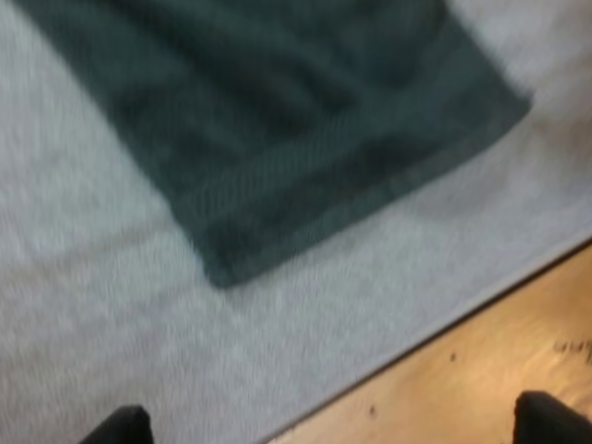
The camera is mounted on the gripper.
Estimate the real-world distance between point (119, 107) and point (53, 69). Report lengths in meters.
It's about 0.043 m.
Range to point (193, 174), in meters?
I'd estimate 0.389 m.
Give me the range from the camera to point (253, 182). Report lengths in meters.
0.398 m.
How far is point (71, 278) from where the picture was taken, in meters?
It's roughly 0.357 m from the lens.
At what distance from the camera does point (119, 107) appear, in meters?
It's 0.383 m away.
